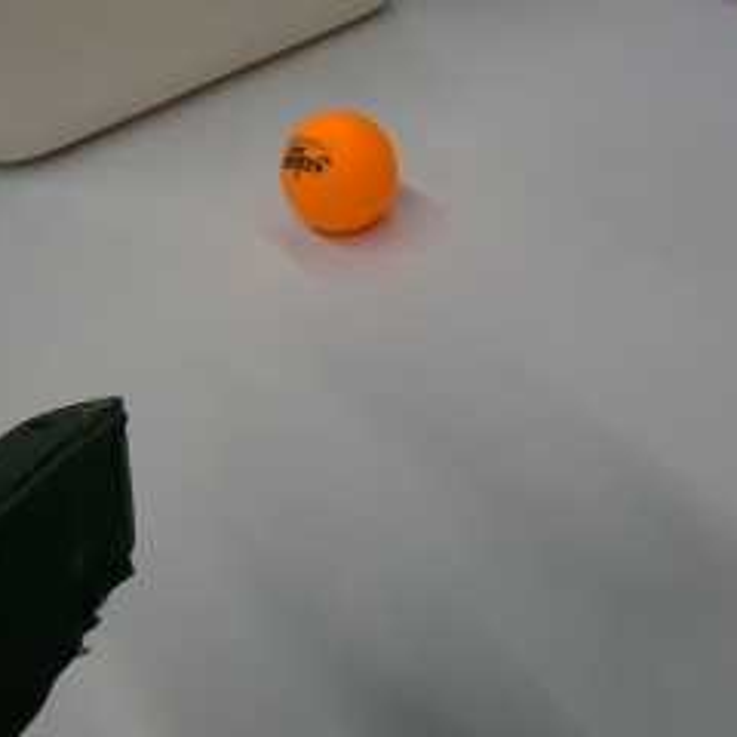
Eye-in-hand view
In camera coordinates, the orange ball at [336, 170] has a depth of 0.212 metres.
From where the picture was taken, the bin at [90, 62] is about 0.265 metres away.
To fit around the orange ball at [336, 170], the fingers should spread 0.038 metres.
